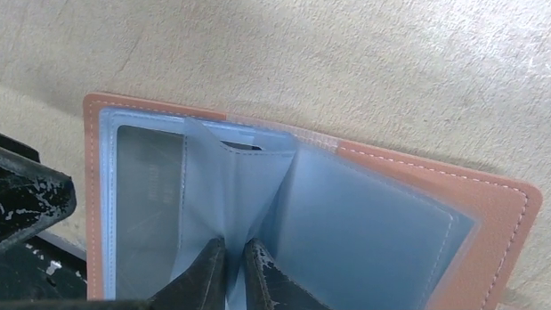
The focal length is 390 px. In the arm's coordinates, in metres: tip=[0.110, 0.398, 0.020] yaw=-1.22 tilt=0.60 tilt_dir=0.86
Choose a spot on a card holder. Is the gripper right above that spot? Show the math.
Card holder: at (206, 179)
Spot straight below the gripper: (245, 239)
Gap right in the image ≈ -0.010 m
Gap up in the image ≈ 0.029 m
Image right, in the arm's axes = (cos(yaw), sin(yaw)) = (cos(-1.22), sin(-1.22)) = (0.344, -0.939)
Image up, in the arm's axes = (-sin(yaw), cos(yaw)) = (0.939, 0.344)
Move = gap right × image right + gap up × image up = -0.010 × (0.344, -0.939) + 0.029 × (0.939, 0.344) = (0.024, 0.019) m
Target = tip + move = (0.110, 0.398) + (0.024, 0.019) = (0.134, 0.417) m
Distance to move = √(0.024² + 0.019²) = 0.031 m
Lined up (within 0.02 m)? 0.031 ≥ 0.02, so no
